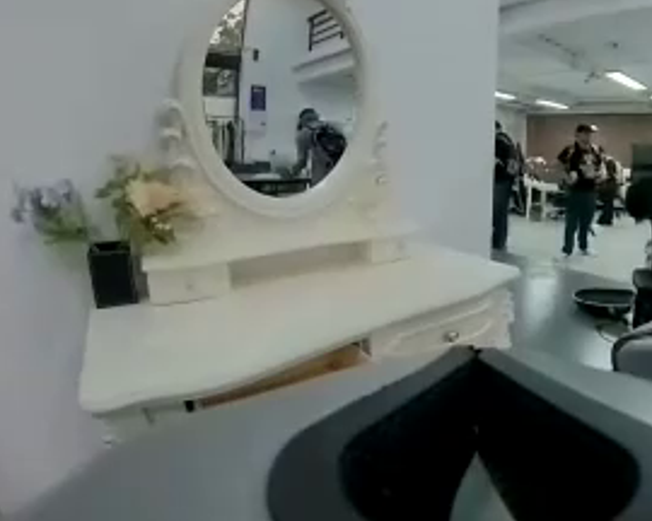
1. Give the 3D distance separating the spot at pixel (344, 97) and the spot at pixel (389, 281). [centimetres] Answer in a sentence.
Taking depth into account, the spot at pixel (344, 97) and the spot at pixel (389, 281) are 57.4 cm apart.
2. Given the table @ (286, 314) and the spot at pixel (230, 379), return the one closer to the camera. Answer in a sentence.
Depth-wise, of the table @ (286, 314) and the spot at pixel (230, 379), the nearer is the spot at pixel (230, 379).
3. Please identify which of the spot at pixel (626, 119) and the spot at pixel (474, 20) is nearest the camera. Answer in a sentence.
The spot at pixel (626, 119) and the spot at pixel (474, 20) differ in depth, and the closer of them is the spot at pixel (474, 20).
